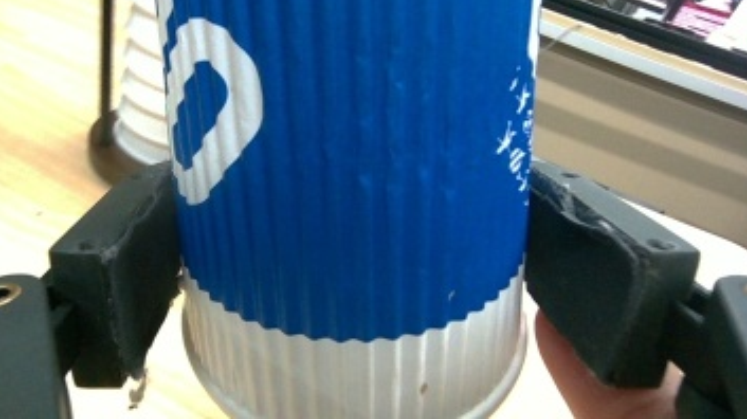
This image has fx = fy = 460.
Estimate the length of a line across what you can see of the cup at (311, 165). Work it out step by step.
Actual size ≈ 5.5 cm
Opposite edges: (174, 165), (527, 165)
Apparent size = 527 − 174 = 353 px
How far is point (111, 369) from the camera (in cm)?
6.8
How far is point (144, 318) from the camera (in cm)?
7.4
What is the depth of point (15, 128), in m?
0.273
